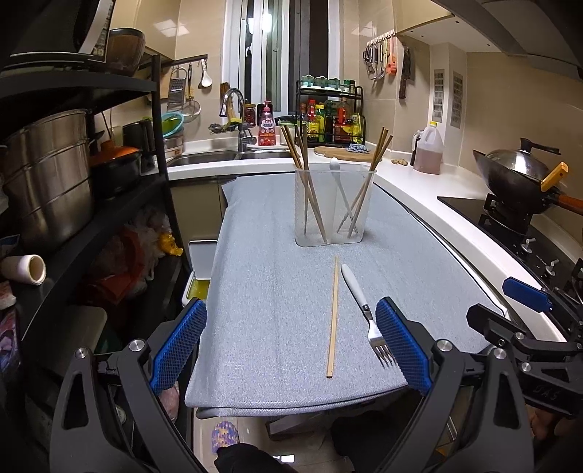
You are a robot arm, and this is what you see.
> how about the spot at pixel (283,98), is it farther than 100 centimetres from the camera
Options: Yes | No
Yes
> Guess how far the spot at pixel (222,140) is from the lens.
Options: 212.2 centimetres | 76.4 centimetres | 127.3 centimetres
127.3 centimetres
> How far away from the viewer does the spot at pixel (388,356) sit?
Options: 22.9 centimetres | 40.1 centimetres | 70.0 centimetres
22.9 centimetres
